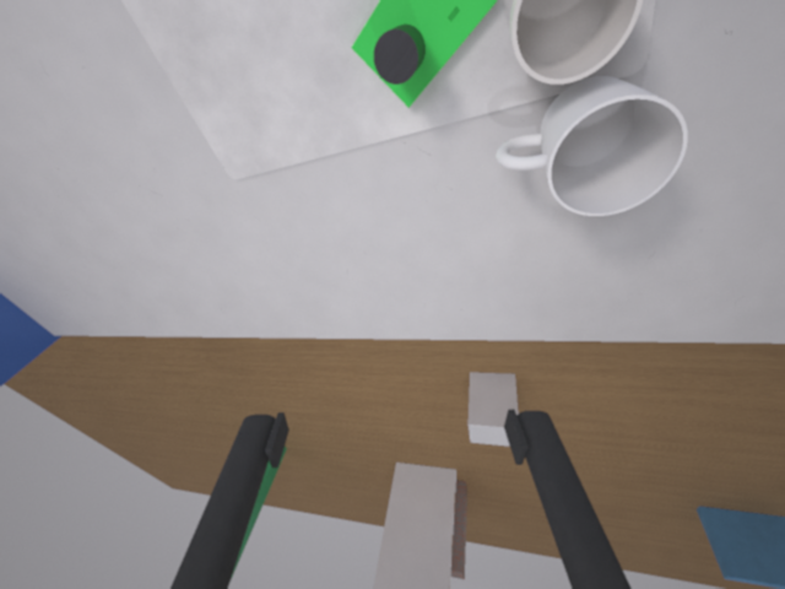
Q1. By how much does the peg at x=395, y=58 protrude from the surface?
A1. Approximately 4.3 centimeters.

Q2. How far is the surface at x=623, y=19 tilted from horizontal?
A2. Approximately 89°.

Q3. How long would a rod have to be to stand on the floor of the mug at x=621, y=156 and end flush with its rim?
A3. Approximately 8.4 centimeters.

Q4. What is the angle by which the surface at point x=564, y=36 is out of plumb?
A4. Approximately 90°.

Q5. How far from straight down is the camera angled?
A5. Approximately 44°.

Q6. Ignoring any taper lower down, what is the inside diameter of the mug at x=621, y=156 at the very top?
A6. Approximately 7.9 centimeters.

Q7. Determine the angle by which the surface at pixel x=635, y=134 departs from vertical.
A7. Approximately 4°.

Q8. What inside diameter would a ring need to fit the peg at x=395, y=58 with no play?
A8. Approximately 3.4 centimeters.

